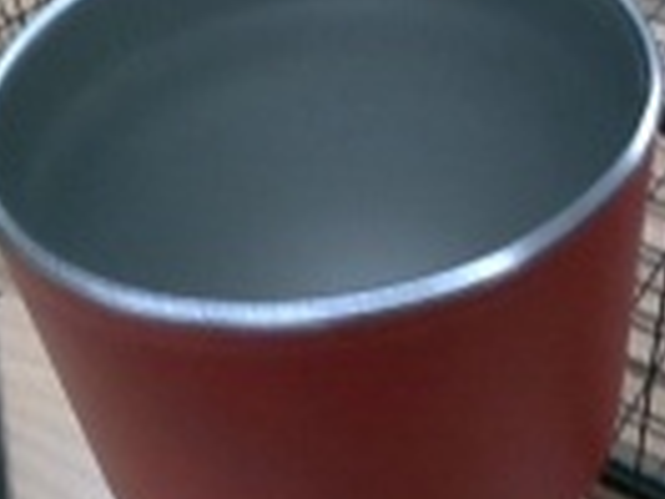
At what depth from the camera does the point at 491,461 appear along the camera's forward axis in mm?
129

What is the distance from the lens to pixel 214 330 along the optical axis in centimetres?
10.7

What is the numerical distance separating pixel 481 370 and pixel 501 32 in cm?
6.6

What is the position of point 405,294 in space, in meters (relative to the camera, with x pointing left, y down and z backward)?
(-0.007, 0.004, -0.107)

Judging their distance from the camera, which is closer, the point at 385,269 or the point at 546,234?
the point at 546,234

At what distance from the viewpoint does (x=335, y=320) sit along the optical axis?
4.16 inches

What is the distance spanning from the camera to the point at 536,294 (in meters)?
0.115

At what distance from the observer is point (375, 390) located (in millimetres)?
113

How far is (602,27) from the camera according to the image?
0.477 feet

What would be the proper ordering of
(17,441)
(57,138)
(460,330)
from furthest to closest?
(17,441) > (57,138) > (460,330)

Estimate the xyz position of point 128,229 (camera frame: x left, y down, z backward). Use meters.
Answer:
(0.032, -0.003, -0.171)

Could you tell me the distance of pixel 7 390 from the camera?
0.917ft

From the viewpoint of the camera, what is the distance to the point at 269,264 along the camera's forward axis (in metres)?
0.190

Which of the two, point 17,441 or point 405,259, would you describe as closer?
point 405,259

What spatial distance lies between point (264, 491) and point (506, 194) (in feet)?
0.237

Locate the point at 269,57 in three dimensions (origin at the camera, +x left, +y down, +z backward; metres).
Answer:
(0.010, -0.031, -0.177)

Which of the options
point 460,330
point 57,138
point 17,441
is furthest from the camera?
point 17,441

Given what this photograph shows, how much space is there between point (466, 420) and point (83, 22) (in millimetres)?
81

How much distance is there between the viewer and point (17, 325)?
0.296 m

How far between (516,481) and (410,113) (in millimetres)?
68

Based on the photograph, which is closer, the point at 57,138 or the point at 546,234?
the point at 546,234

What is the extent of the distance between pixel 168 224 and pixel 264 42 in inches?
1.29

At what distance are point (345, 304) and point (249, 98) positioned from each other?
0.080 metres
